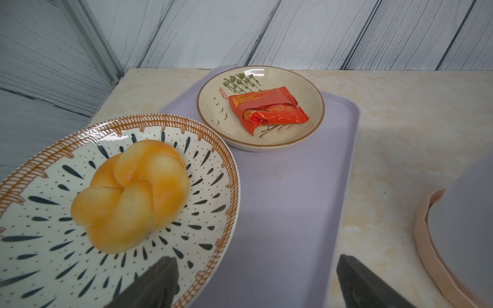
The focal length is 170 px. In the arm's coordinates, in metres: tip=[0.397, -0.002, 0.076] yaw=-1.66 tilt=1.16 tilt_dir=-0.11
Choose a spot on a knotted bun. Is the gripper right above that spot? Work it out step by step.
Knotted bun: pixel (130, 197)
Going straight down, the gripper lands at: (249, 279)
Error right in the image ≈ -0.100 m
Error up in the image ≈ 0.049 m
Image right, in the arm's axes = (cos(yaw), sin(yaw)) = (cos(-1.66), sin(-1.66)) = (-0.089, -0.996)
Image up, in the arm's axes = (-sin(yaw), cos(yaw)) = (0.996, -0.089)
Move = error right × image right + error up × image up = -0.100 × (-0.089, -0.996) + 0.049 × (0.996, -0.089) = (0.058, 0.095) m
Goal = tip + move = (0.397, -0.002) + (0.058, 0.095) = (0.455, 0.093) m
Distance to move = √(0.058² + 0.095²) = 0.111 m
Lined up (within 0.02 m)? 0.111 ≥ 0.02, so no
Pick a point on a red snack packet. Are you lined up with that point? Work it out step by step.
Red snack packet: pixel (266, 112)
Going straight down, the gripper lands at: (249, 279)
Error right in the image ≈ 0.023 m
Error up in the image ≈ 0.182 m
Image right, in the arm's axes = (cos(yaw), sin(yaw)) = (cos(-1.66), sin(-1.66)) = (-0.089, -0.996)
Image up, in the arm's axes = (-sin(yaw), cos(yaw)) = (0.996, -0.089)
Move = error right × image right + error up × image up = 0.023 × (-0.089, -0.996) + 0.182 × (0.996, -0.089) = (0.179, -0.039) m
Goal = tip + move = (0.397, -0.002) + (0.179, -0.039) = (0.576, -0.041) m
Distance to move = √(0.179² + (-0.039)²) = 0.183 m
Lined up (within 0.02 m)? 0.183 ≥ 0.02, so no
